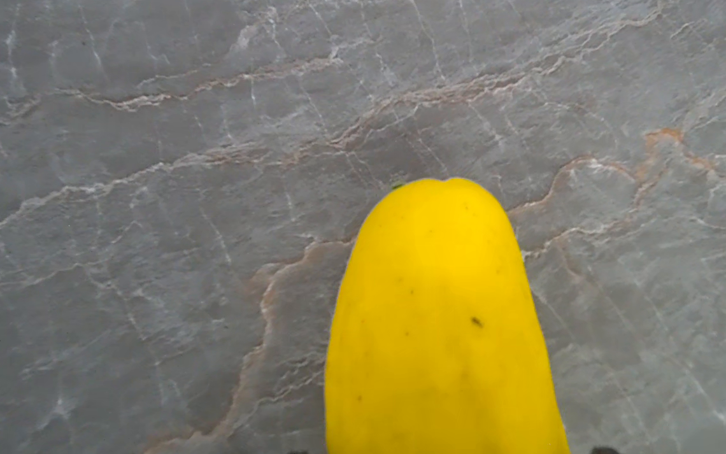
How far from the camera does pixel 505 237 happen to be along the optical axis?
0.320 ft

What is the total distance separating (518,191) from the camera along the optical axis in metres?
0.14

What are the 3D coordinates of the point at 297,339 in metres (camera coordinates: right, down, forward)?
(-0.019, 0.032, 0.136)

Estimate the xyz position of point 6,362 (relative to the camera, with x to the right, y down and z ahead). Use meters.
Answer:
(-0.102, 0.037, 0.147)

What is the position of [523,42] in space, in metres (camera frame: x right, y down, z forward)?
(0.059, -0.063, 0.150)

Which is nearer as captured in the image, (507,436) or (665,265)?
(507,436)

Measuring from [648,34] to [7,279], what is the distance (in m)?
0.23

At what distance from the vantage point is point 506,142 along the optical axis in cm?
14.2

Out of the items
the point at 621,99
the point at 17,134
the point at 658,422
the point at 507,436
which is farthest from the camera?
the point at 17,134

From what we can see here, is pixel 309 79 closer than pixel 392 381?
No

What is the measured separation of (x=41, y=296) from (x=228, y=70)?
0.287 ft

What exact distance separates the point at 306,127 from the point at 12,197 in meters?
0.09

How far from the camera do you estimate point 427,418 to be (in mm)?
80

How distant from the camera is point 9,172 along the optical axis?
16.2 cm

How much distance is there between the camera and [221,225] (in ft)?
0.49

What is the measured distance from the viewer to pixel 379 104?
0.15 meters

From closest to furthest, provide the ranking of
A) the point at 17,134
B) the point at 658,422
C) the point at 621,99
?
the point at 658,422 < the point at 621,99 < the point at 17,134

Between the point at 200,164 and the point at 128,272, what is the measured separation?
0.04m

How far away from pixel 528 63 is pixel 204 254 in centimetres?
12.6

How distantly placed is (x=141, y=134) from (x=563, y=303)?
0.15 m

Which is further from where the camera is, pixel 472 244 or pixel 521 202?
pixel 521 202

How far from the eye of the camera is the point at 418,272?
90 millimetres

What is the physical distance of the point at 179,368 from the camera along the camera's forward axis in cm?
13.9
